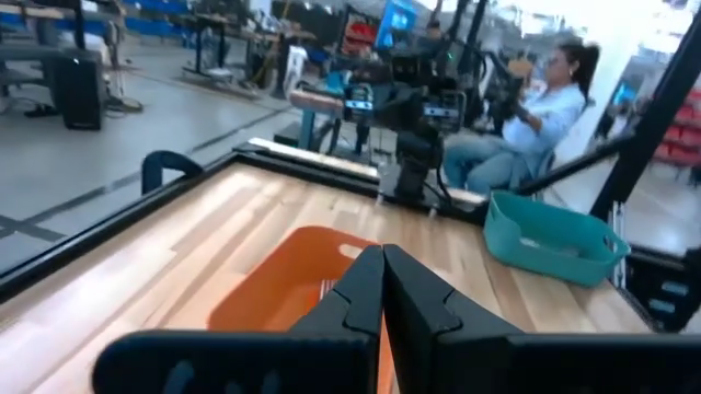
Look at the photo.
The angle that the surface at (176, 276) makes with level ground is 0°.
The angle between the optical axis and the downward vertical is 65°.
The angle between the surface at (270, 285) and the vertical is 9°.
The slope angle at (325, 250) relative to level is 78°.
